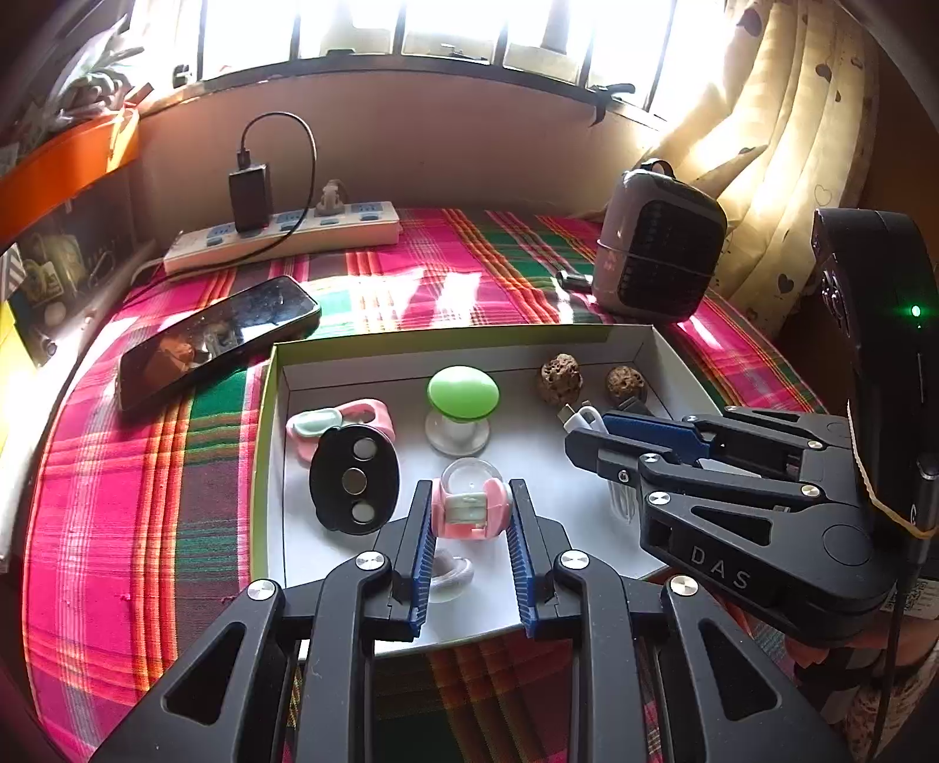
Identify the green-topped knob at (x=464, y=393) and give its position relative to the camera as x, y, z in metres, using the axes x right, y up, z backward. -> (-0.002, 0.002, -0.165)
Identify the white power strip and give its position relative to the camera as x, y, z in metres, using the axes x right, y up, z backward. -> (-0.096, 0.170, -0.313)
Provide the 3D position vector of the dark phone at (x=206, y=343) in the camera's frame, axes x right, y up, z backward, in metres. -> (-0.175, 0.037, -0.194)
